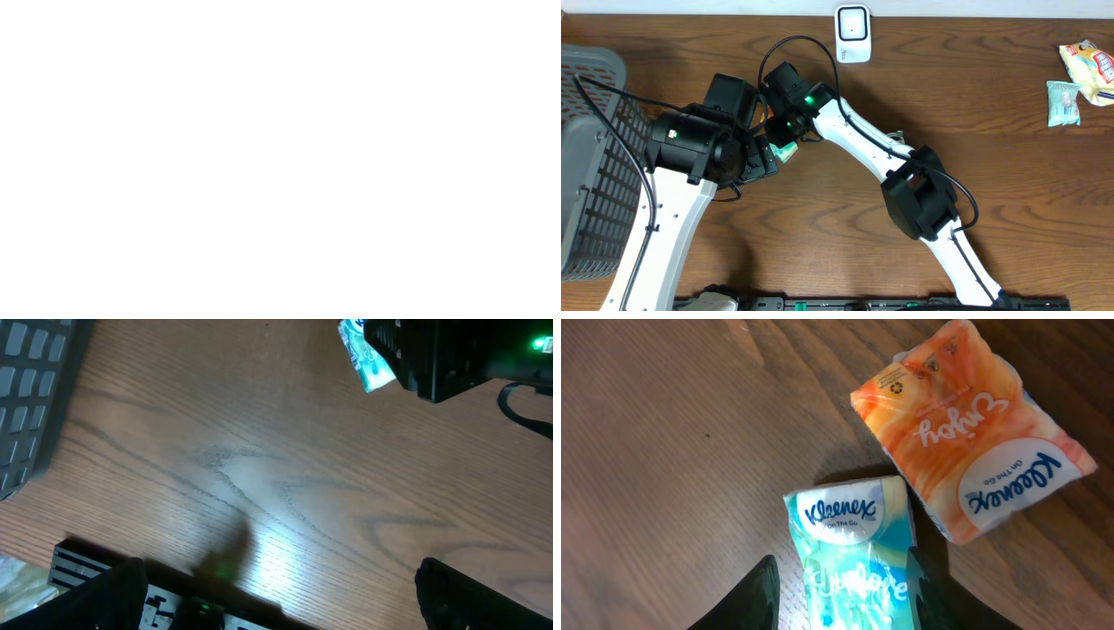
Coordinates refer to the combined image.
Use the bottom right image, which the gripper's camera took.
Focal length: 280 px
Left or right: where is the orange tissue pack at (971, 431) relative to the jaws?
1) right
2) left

1)

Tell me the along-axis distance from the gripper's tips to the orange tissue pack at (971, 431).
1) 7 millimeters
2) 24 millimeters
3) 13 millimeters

2)

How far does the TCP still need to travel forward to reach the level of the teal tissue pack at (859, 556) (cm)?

1.7 centimeters

